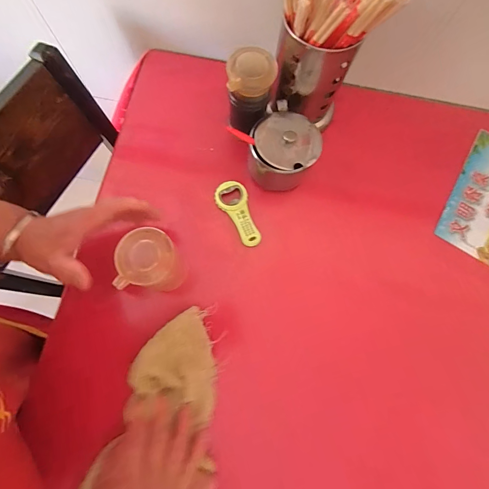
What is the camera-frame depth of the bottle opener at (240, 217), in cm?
45.2
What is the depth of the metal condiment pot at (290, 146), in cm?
45.1
